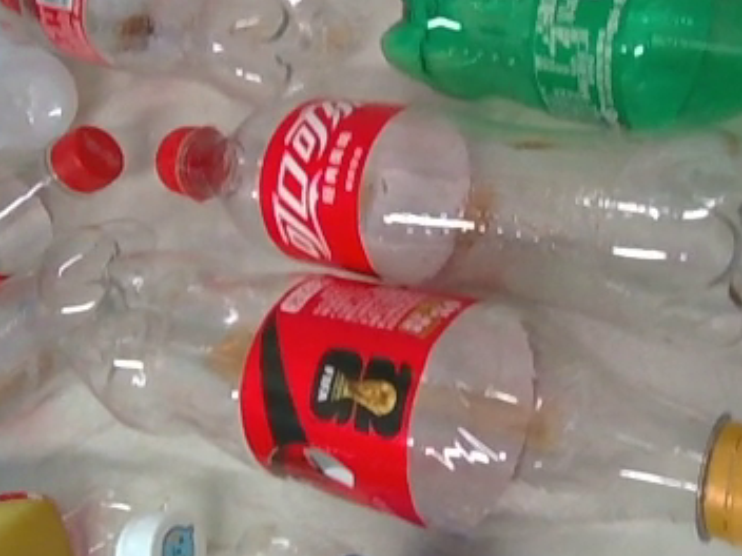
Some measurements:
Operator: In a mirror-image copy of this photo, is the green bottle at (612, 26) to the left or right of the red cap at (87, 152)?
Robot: Left
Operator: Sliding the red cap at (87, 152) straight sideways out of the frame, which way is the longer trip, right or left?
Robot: Right
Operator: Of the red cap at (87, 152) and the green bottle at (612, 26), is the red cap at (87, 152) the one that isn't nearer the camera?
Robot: Yes
